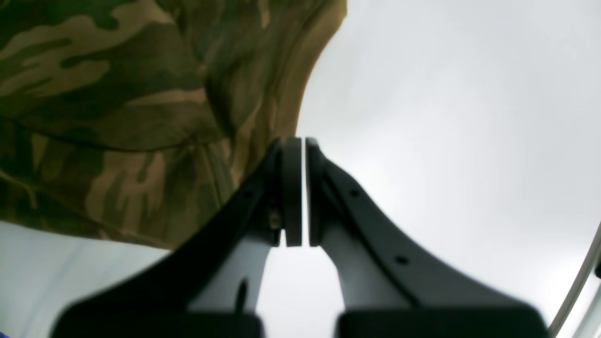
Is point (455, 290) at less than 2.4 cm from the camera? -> No.
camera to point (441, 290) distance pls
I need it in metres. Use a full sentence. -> Point (441, 290) lies at roughly 0.05 m from the camera.
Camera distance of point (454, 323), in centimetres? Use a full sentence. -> The estimated depth of point (454, 323) from the camera is 4 cm.
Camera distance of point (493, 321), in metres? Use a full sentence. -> Point (493, 321) sits 0.04 m from the camera.
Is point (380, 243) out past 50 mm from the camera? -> Yes.
